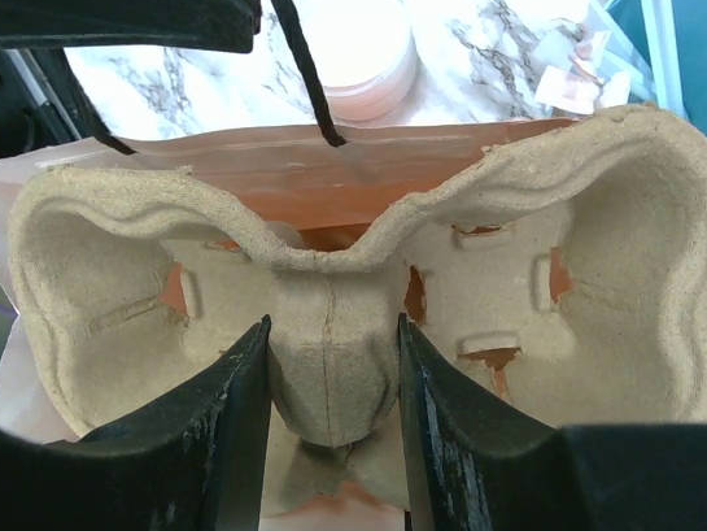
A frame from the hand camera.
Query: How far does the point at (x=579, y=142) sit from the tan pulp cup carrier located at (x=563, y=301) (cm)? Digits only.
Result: 7.4
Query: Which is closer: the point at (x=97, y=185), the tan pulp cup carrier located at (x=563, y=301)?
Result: point at (x=97, y=185)
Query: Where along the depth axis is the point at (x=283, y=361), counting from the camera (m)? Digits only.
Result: 0.126
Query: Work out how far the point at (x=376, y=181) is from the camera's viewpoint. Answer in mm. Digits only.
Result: 161
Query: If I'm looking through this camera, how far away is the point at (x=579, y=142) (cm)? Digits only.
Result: 11.1
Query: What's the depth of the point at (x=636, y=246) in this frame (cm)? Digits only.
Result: 13.9
